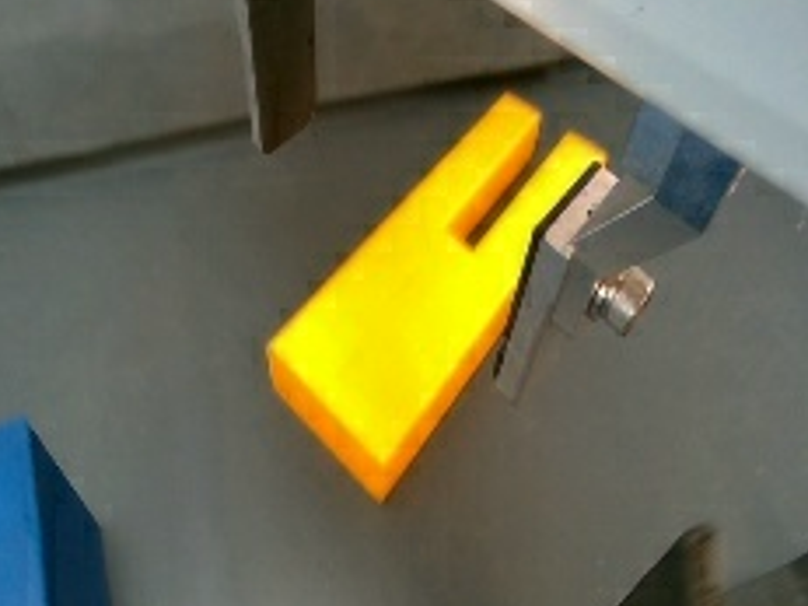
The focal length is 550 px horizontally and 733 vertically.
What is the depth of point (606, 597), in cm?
16.7
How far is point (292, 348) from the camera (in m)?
0.18
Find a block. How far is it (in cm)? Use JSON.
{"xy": [379, 355], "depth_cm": 18.4}
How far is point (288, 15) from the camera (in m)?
0.14
